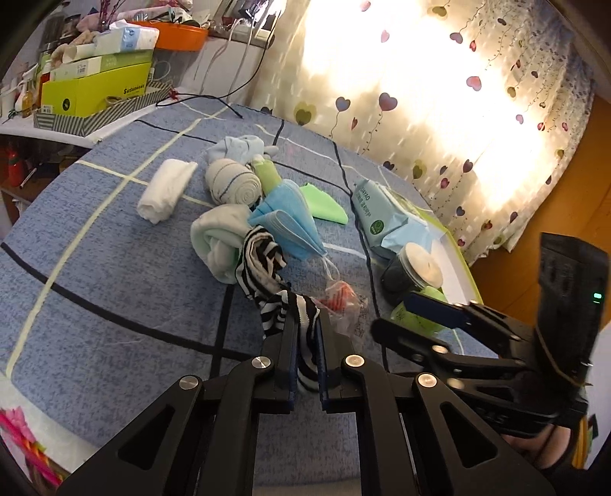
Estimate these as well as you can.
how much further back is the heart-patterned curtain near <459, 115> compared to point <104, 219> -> My estimate is 421 millimeters.
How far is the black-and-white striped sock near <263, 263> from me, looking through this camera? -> 156 millimeters or so.
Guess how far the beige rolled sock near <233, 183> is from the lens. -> Looks like 214 millimeters.
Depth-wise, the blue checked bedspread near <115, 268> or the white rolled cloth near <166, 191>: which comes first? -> Going with the blue checked bedspread.
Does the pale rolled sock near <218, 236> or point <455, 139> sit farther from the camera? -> Point <455, 139> lies farther out.
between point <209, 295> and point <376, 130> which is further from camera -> Point <376, 130> sits farther back.
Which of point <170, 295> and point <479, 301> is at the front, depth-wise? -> point <170, 295>
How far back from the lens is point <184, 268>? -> Looks like 184 millimeters.
